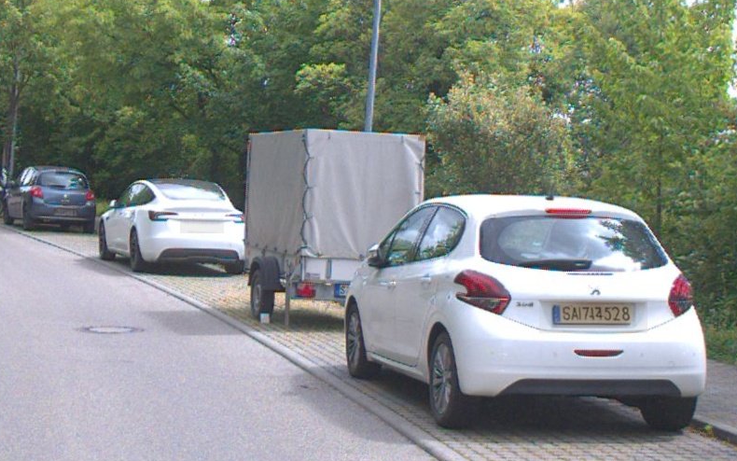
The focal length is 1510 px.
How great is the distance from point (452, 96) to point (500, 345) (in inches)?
567

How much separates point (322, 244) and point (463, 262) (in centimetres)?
601

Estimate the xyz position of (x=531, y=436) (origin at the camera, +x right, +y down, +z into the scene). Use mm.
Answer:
(1013, 1227, 9639)

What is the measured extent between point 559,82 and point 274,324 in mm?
11036

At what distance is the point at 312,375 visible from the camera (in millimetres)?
12638

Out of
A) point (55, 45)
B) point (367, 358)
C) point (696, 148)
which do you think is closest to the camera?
point (367, 358)

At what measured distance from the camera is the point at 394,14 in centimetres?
2923

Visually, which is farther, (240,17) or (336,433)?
(240,17)

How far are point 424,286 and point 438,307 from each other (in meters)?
0.51

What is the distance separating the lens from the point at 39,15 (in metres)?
38.1

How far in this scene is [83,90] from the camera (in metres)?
45.0

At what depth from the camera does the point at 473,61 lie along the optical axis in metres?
25.4

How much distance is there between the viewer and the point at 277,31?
33.5 m

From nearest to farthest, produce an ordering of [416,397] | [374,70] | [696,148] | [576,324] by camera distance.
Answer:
[576,324] → [416,397] → [696,148] → [374,70]

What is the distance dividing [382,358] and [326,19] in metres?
17.7

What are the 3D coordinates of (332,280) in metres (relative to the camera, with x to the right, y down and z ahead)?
(-0.39, 0.50, 15.90)

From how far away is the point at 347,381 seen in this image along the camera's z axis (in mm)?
12140

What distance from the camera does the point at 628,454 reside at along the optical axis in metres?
9.14

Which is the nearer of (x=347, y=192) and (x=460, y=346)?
(x=460, y=346)

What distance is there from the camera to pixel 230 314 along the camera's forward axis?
17306 millimetres

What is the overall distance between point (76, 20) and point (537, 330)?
95.2ft

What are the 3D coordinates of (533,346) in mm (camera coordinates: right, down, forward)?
(1012, 681, 9496)
